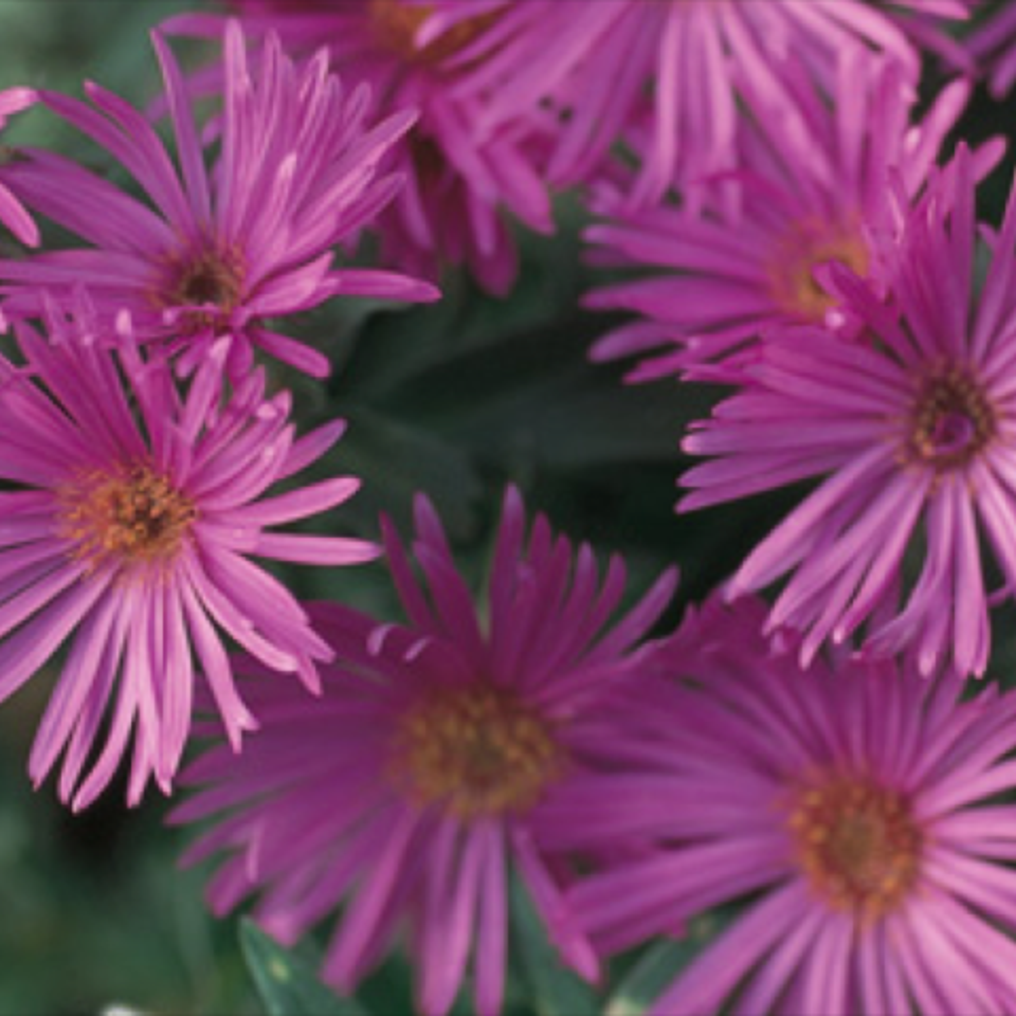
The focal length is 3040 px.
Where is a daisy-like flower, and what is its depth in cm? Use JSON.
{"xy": [775, 223], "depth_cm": 23.2}
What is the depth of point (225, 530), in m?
0.203
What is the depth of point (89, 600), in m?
0.215
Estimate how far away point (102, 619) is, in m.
0.214
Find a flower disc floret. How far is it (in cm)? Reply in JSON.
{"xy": [475, 752], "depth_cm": 24.0}
